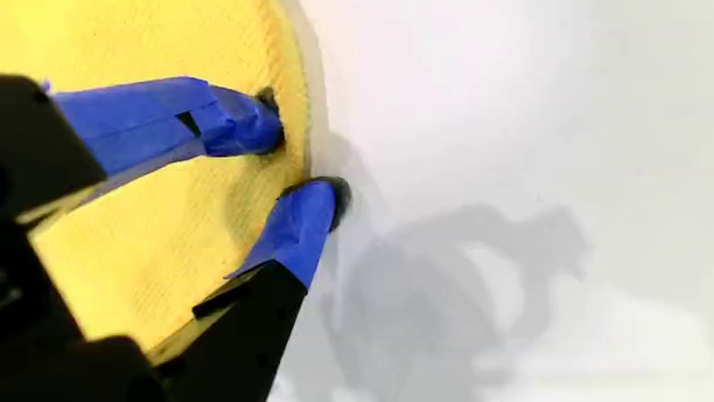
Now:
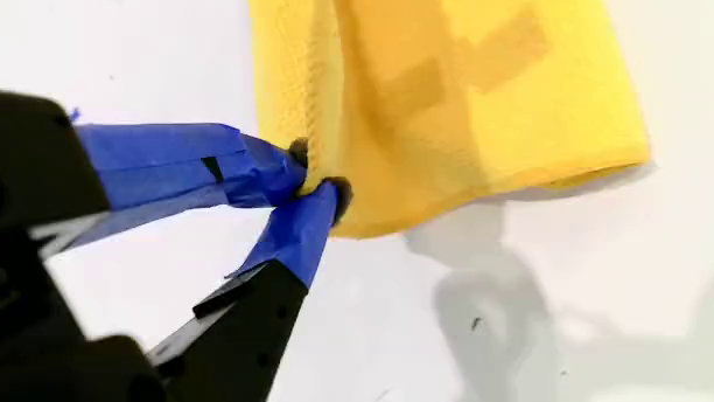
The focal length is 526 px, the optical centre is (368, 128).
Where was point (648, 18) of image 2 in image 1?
out of view
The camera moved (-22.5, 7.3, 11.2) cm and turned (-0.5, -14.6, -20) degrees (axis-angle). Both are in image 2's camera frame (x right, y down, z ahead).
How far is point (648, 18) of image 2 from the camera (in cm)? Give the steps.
Same point in image 1: out of view, so can't triangulate
Depth ≈ 16.6 cm
